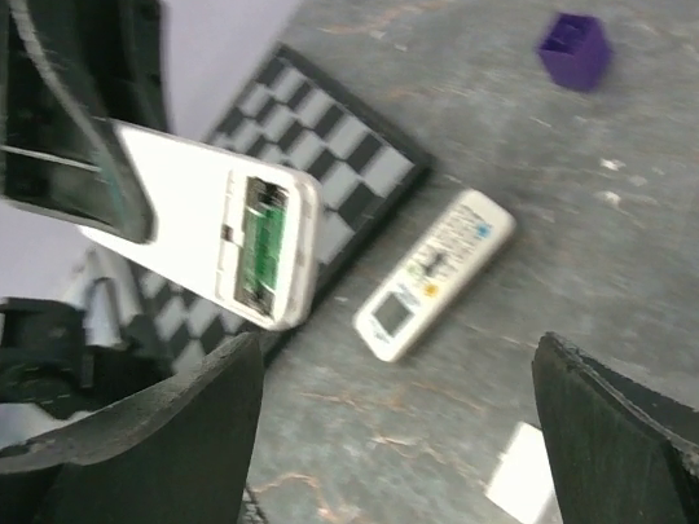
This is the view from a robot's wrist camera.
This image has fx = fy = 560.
I'm checking: the spot at [194, 265] further than 0.1 m from the camera? Write 1 for yes and 0 for no.
1
What's the as-the-crow-flies distance from the spot at [326, 346] to the spot at [677, 454] in metres? Leave out the unit.
0.389
Please report the distance between the lens and the spot at [326, 346]. [metres] Leave out the unit.
0.450
In this photo, does the spot at [526, 161] lie less than 0.9 m from the point the shot was taken from? Write 1 for yes and 0 for no.
1
Distance of the spot at [258, 76] from camera < 1.6 m? Write 1 for yes and 0 for no.
1
Does the camera see the spot at [417, 444] from a shorter distance than the spot at [677, 454]? Write 1 for yes and 0 for no.
0
